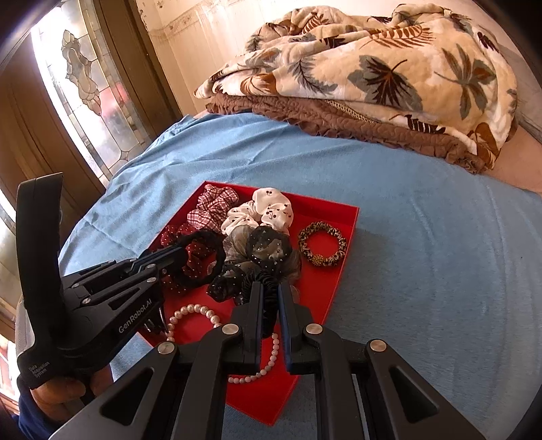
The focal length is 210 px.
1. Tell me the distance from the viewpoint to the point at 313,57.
approx. 12.8 inches
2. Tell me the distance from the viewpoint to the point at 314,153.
approx. 14.1 inches
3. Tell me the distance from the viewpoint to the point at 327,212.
approx. 9.7 inches
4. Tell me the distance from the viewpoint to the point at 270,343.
approx. 7.1 inches
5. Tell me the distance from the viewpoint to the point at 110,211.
approx. 16.1 inches
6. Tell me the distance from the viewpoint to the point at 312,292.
approx. 8.1 inches
